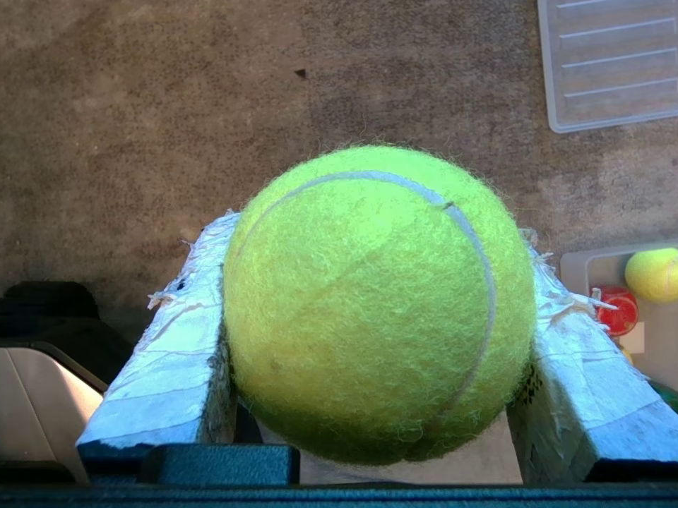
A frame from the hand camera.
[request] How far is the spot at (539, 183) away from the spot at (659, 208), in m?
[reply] ~0.154 m
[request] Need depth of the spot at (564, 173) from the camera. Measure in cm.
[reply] The depth is 56.3 cm.
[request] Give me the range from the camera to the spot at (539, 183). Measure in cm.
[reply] Somewhere near 56.5 cm.
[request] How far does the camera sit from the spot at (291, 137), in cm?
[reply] The depth is 55.6 cm.
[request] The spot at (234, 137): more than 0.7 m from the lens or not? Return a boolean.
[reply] False
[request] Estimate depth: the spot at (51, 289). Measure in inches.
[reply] I'd say 20.1 in.
